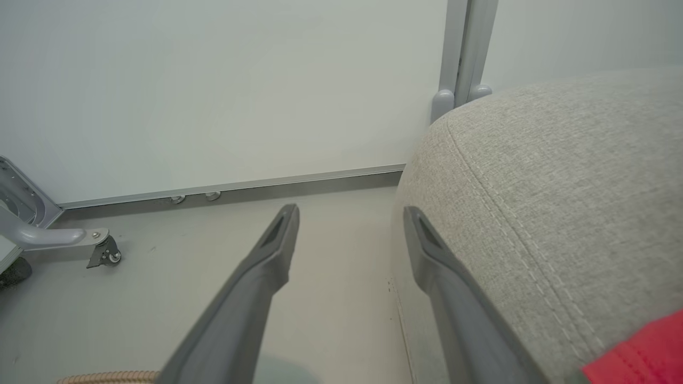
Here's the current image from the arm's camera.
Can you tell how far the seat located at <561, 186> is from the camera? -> 5 inches, roughly.
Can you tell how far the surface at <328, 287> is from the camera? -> 18 inches, roughly.
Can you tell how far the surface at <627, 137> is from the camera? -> 5 inches, roughly.
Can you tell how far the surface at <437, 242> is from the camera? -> 3 inches, roughly.
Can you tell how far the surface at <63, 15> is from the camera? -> 15 inches, roughly.
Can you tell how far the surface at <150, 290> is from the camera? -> 20 inches, roughly.
